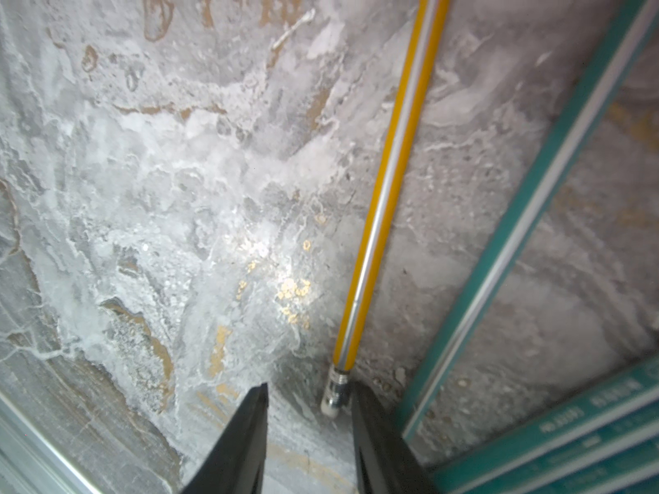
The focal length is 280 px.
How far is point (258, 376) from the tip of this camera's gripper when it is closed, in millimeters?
25

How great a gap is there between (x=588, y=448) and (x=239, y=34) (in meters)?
0.152

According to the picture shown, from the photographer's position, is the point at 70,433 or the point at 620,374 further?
the point at 70,433

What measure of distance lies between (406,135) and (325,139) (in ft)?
0.079

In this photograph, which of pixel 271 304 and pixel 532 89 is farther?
pixel 271 304

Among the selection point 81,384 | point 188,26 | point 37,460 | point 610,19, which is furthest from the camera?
point 37,460

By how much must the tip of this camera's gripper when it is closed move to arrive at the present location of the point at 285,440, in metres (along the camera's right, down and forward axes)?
(-0.012, 0.022, 0.014)

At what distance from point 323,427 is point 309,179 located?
0.085m

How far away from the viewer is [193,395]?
11.7 cm

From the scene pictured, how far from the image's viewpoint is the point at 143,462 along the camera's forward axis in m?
0.133

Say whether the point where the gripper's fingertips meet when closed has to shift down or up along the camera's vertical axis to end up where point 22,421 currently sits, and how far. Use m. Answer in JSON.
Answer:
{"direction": "down", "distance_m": 0.047}

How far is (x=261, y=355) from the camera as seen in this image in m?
0.105

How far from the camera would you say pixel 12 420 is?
0.155 meters

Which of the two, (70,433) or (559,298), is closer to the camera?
(559,298)

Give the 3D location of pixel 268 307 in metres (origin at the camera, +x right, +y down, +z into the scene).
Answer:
(-0.023, 0.021, 0.101)

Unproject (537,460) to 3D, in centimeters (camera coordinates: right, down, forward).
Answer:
(6.1, 5.9, 8.6)

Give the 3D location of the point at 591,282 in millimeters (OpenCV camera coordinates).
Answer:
(69, 9, 78)

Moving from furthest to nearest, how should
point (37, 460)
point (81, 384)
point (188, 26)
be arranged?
point (37, 460), point (81, 384), point (188, 26)

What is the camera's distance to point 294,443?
4.30 inches

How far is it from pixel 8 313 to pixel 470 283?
0.729ft

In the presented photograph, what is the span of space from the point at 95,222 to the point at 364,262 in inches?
4.54

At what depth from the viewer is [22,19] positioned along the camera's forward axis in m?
0.102

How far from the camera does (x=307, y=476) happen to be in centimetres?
11.1

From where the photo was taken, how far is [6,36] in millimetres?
106

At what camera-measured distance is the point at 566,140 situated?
0.073m

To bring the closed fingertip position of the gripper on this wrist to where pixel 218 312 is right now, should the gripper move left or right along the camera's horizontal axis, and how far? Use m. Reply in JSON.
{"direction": "left", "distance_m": 0.038}

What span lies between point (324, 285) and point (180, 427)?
0.096m
